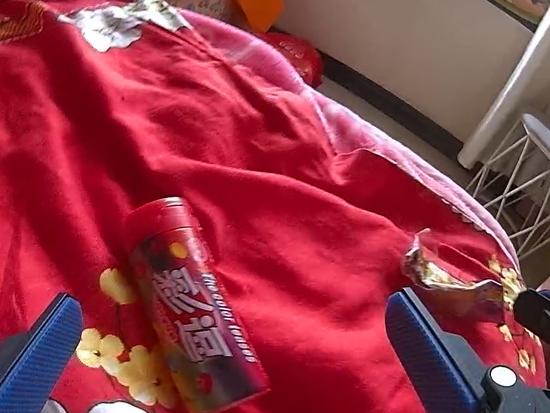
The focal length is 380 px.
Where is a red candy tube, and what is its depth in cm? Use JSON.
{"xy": [196, 309], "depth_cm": 13.8}
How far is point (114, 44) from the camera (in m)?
0.311
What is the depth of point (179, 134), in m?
0.227
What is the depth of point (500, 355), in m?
0.181
